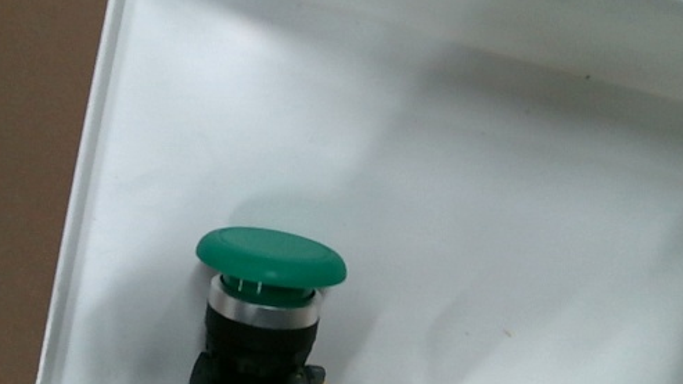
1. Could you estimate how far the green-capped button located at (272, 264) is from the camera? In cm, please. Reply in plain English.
The green-capped button located at (272, 264) appears at a camera distance of 12.5 cm.
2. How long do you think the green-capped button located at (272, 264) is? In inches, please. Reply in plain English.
Judging from the image, the green-capped button located at (272, 264) is about 1.4 in long.
